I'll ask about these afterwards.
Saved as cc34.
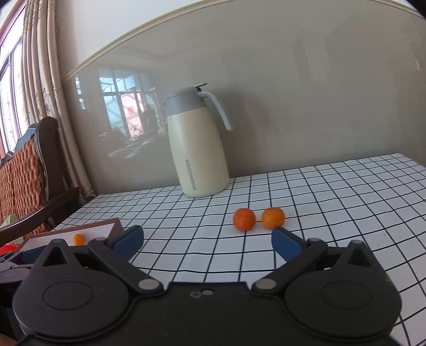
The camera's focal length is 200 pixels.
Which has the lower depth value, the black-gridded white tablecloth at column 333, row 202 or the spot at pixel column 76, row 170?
The black-gridded white tablecloth at column 333, row 202, by the look of it.
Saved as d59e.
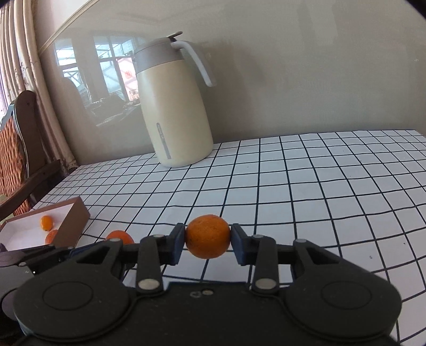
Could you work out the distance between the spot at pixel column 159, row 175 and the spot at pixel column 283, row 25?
~435 millimeters
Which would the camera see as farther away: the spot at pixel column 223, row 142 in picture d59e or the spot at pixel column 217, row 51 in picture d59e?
the spot at pixel column 223, row 142 in picture d59e
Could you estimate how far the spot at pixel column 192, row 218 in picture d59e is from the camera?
The depth is 265 millimeters.
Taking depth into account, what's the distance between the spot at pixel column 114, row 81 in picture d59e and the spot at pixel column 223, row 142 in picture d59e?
Somewhere around 366 millimeters.
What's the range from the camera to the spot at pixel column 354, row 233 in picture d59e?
Roughly 167 millimeters.
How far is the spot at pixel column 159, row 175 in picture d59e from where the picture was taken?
That's 404 millimeters.
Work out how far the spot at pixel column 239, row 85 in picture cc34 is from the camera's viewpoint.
Maybe 503 millimeters.
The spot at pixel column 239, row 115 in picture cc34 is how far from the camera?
About 534 millimeters.
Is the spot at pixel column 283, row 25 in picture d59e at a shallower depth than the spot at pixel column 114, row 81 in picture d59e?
yes
